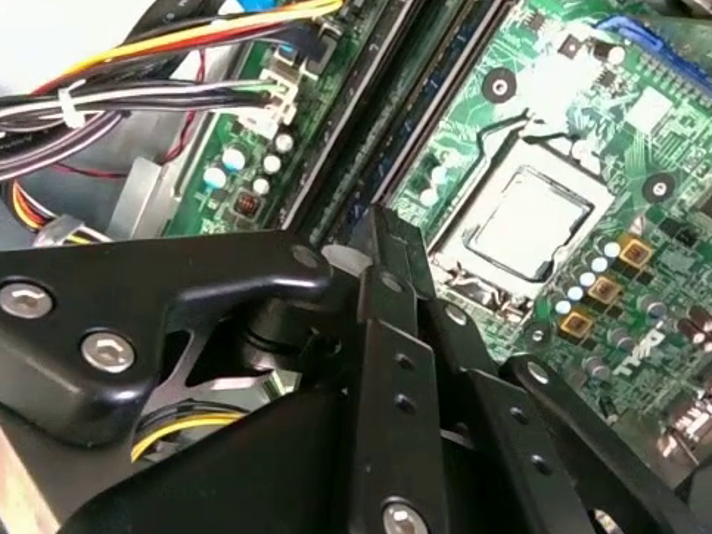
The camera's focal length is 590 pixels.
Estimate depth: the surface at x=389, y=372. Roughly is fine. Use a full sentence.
The surface at x=389, y=372 is at a depth of 9 cm.
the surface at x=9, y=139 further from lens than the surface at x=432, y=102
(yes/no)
no
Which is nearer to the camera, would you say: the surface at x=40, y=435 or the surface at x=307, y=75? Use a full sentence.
Measured from the camera, the closer of the surface at x=40, y=435 and the surface at x=307, y=75 is the surface at x=40, y=435.
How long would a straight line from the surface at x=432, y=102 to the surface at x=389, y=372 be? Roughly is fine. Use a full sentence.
The distance from the surface at x=432, y=102 to the surface at x=389, y=372 is 12 cm.
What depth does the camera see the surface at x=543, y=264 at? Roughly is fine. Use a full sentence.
In this image, the depth of the surface at x=543, y=264 is roughly 23 cm.
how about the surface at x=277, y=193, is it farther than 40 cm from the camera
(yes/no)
no
